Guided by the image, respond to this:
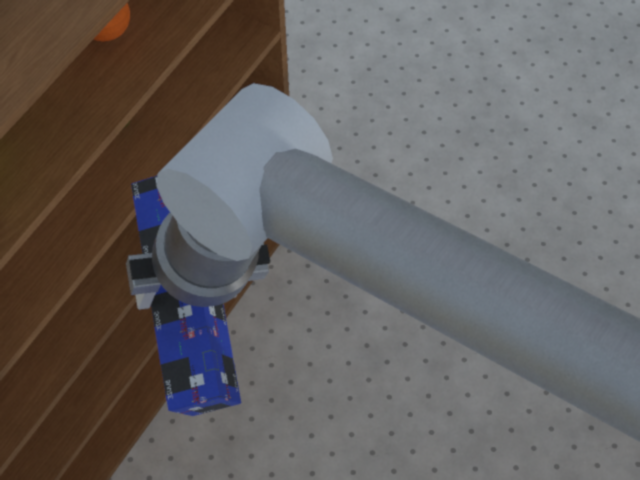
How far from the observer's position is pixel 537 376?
1.976 ft

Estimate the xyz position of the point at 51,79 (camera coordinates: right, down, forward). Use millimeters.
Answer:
(-256, -153, 1132)

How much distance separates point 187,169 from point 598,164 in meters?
1.463

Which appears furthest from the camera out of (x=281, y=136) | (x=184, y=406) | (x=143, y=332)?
(x=143, y=332)

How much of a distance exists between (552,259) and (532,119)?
28.9cm

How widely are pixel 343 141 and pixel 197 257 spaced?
1.305 meters

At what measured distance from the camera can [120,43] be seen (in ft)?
4.427

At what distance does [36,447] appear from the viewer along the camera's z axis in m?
1.570

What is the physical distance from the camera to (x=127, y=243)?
1.563m

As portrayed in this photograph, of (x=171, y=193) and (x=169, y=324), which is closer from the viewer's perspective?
(x=171, y=193)

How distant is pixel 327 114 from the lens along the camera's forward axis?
2.083m

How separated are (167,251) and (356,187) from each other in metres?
0.196

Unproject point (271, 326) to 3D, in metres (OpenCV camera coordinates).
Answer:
(-0.076, 0.135, 1.853)

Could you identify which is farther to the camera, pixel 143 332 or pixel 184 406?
pixel 143 332

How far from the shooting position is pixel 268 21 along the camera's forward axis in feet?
5.115

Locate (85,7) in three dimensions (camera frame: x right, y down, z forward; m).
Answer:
(-0.232, -0.230, 1.172)

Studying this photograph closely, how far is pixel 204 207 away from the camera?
676mm

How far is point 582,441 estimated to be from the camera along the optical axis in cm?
174.1

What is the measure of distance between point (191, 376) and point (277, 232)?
0.244 metres

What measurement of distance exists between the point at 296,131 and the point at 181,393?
10.94 inches

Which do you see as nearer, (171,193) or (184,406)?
(171,193)

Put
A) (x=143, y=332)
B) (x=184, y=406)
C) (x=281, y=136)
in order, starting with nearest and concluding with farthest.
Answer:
(x=281, y=136) < (x=184, y=406) < (x=143, y=332)

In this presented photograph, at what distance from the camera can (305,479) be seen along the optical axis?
67.49 inches
